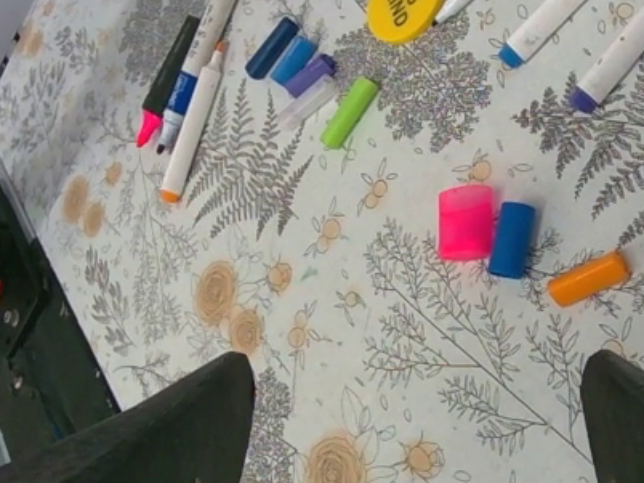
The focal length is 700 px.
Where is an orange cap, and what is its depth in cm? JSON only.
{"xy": [604, 273], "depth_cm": 26.8}
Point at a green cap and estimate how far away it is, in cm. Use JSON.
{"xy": [364, 89], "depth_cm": 36.6}
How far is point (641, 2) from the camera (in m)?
0.29
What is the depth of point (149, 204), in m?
0.49
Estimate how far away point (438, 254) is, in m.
0.32
